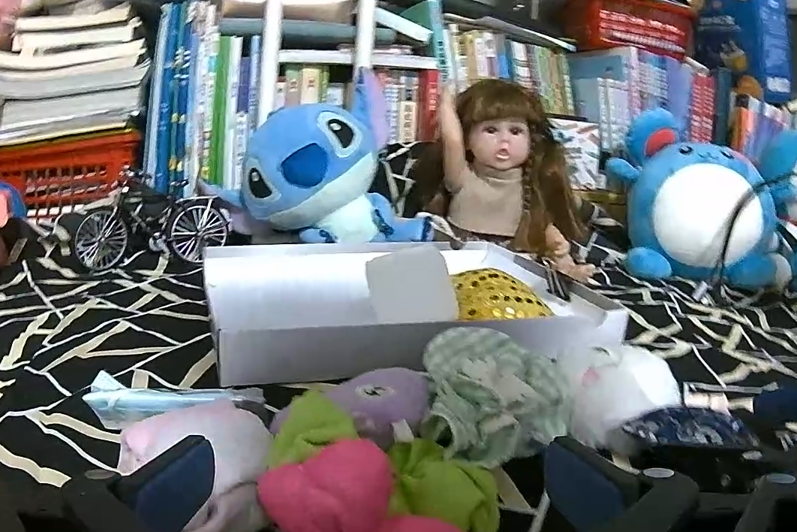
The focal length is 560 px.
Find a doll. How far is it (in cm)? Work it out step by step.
Position in the image: (506, 186)
Edge pixels: (429, 207), (566, 171)
Apparent size = √((566 − 429)² + (207 − 171)²) = 142 px
Physical size ≈ 17.1 cm
Depth = focal length × physical size / apparent size = 560 × 17.1 / 142 = 67.4 cm
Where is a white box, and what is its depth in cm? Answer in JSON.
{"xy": [293, 339], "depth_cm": 32.3}
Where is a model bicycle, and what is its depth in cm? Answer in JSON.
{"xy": [176, 227], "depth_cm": 58.7}
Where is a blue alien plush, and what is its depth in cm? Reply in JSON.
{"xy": [693, 197], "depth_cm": 60.5}
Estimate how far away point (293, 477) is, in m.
0.16
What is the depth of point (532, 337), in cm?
38.0
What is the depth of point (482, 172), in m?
0.63
